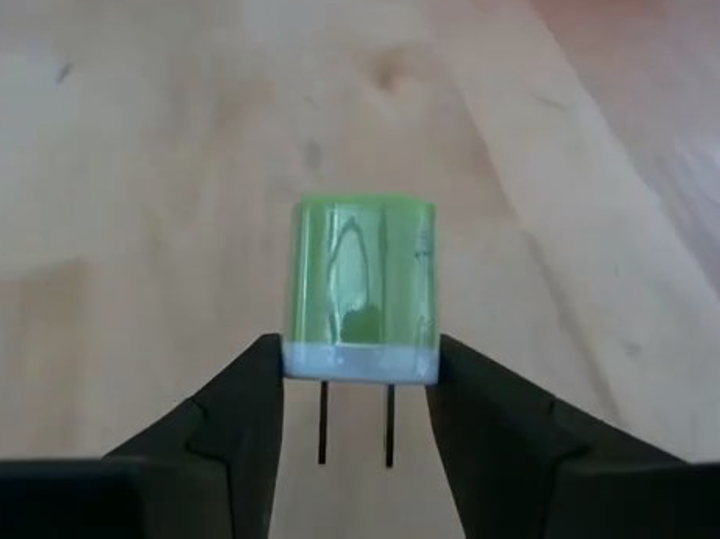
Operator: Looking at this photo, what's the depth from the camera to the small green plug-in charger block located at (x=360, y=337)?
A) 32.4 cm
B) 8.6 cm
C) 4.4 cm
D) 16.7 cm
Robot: B)
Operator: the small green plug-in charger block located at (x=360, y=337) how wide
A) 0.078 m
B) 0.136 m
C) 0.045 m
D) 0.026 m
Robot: D)
